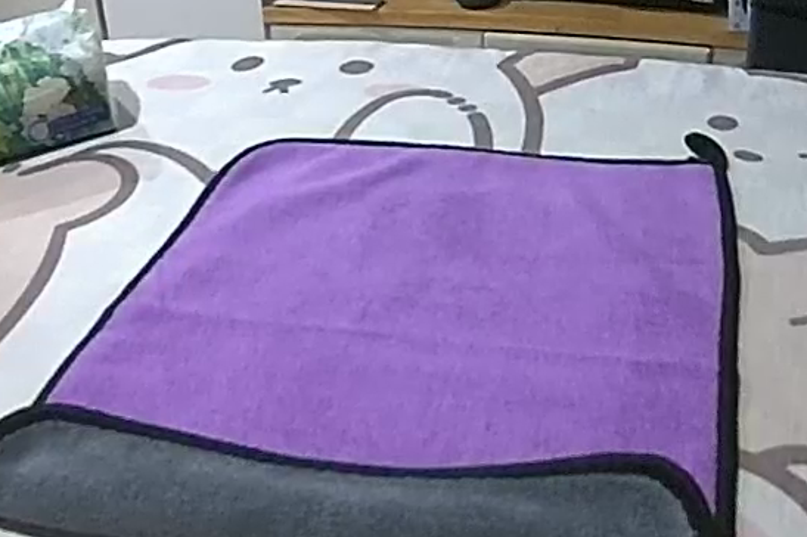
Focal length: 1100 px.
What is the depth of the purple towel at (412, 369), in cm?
49.4
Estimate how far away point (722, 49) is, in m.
2.160
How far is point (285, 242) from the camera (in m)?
0.564
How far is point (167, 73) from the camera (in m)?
0.779
